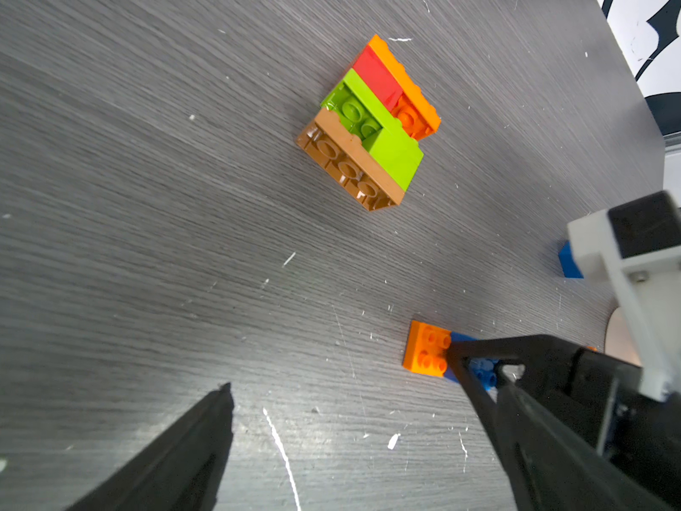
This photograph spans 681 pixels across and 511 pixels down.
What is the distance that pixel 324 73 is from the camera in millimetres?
176

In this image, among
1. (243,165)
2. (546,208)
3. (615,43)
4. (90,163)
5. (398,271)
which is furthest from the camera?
(615,43)

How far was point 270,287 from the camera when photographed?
0.16 metres

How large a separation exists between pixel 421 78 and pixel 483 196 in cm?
11.0

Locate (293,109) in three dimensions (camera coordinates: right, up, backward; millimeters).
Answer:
(-27, 80, -167)

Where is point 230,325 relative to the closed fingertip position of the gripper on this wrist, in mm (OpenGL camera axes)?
(-61, 15, -53)

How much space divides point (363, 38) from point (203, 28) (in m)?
0.10

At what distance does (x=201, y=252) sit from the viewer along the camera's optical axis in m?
0.14

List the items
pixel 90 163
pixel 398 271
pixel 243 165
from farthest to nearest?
pixel 398 271
pixel 243 165
pixel 90 163

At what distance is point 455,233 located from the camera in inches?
9.18

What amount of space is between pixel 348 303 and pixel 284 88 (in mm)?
126

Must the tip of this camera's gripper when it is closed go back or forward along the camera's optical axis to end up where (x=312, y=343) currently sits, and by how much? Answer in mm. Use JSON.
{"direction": "forward", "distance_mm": 74}

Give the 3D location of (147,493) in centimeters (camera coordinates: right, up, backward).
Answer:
(-4.3, -5.0, -6.8)

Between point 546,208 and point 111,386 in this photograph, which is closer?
point 111,386

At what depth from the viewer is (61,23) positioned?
12.0 cm

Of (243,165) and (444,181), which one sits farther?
(444,181)

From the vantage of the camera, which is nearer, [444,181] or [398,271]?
[398,271]

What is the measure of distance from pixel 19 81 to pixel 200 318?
0.357 feet

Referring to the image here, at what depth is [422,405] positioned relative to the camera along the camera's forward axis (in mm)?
211

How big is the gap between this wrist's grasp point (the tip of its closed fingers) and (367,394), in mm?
99

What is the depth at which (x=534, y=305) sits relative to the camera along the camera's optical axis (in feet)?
0.95

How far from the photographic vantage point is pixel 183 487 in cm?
8.3

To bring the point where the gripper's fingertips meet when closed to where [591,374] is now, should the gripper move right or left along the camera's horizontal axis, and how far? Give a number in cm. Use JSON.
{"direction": "right", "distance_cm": 10.1}

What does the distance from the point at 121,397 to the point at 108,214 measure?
0.07 meters

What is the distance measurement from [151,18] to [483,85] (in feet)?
0.85

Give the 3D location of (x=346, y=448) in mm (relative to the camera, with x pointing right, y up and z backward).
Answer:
(5, -112, -180)

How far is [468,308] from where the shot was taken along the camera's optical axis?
23.9cm
